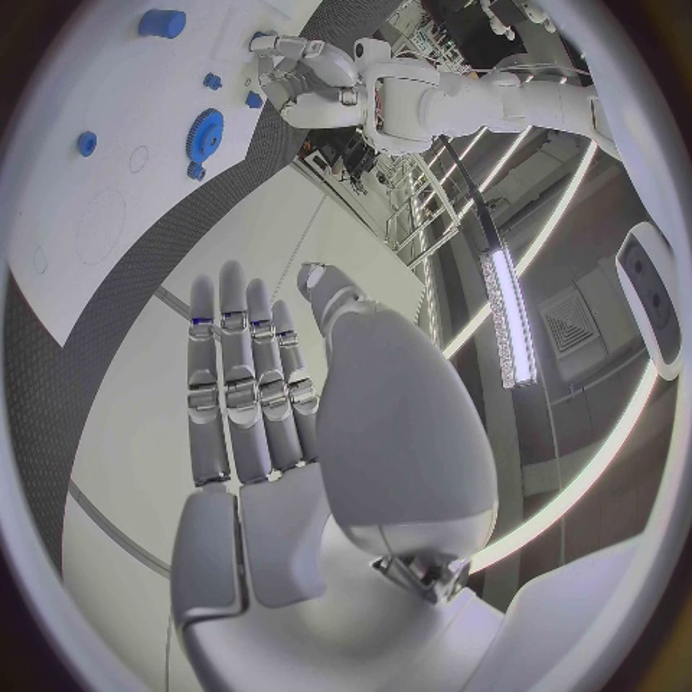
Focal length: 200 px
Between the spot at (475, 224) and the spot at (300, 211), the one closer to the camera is the spot at (300, 211).
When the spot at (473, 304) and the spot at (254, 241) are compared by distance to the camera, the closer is the spot at (254, 241).
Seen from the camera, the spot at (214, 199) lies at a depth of 29.2 cm.
